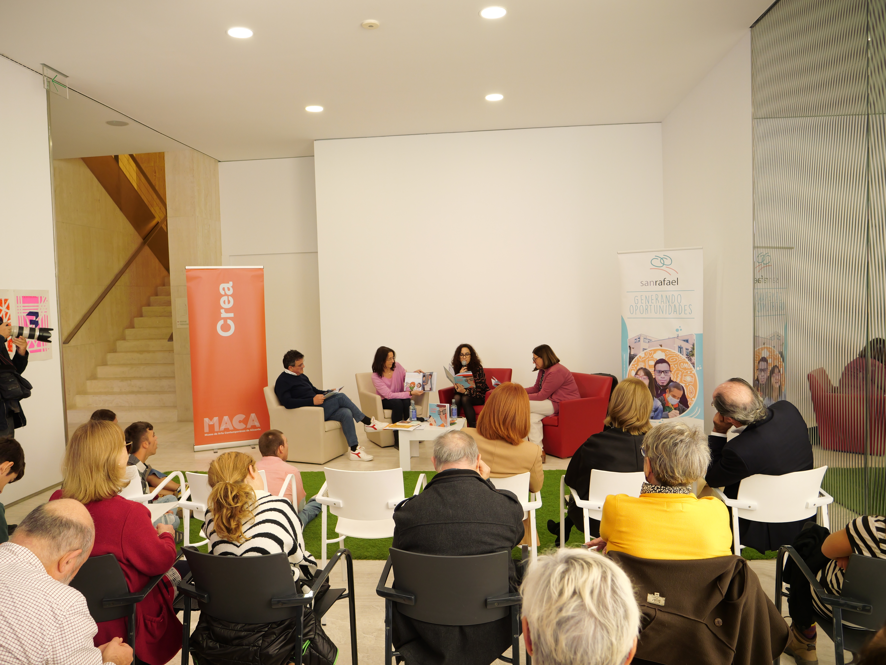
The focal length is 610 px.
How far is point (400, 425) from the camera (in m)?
5.982
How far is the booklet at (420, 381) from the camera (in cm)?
680.0
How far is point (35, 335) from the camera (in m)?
4.540
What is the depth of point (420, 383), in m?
6.750
